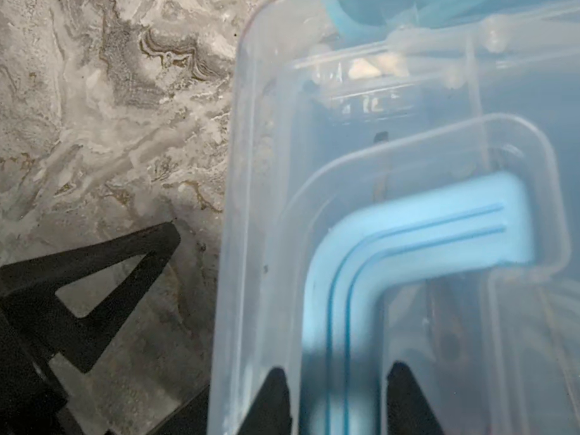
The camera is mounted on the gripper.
How far apart, point to point, are point (137, 416) and point (362, 373), in centimetres? Number only.

22.1

How far apart, point to point, are point (328, 365) and point (217, 233), in centimetres? Number only.

18.8

How far apart, point to point, are point (67, 116) and point (403, 380), in centimetres? Number only.

33.0

how far away is point (217, 233) from the camera in this shot
Use centimetres. Number only.

27.1

From where this photo was taken, how far away is point (454, 267), in centimetres? Number only.

8.9

Range to point (328, 365), in centimetres? Number only.

9.0

